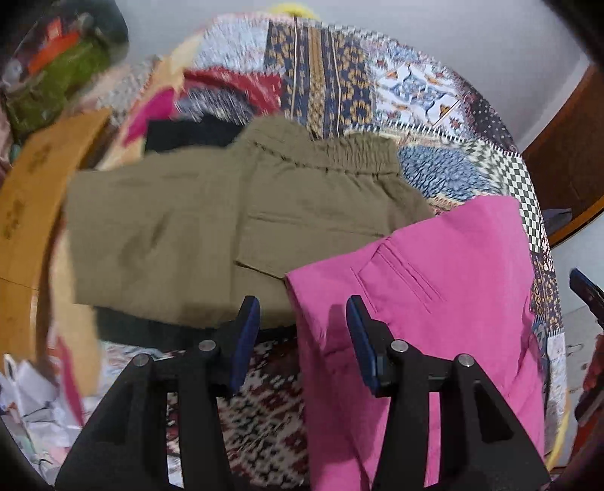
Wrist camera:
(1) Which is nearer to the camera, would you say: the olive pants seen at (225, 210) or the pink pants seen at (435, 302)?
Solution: the pink pants
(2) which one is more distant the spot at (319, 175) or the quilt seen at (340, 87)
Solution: the quilt seen at (340, 87)
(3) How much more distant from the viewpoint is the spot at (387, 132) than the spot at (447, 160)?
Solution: about 3 inches
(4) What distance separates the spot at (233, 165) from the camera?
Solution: about 8 inches
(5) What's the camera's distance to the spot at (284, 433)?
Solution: about 5 inches
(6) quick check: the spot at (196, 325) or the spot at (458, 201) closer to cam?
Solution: the spot at (196, 325)
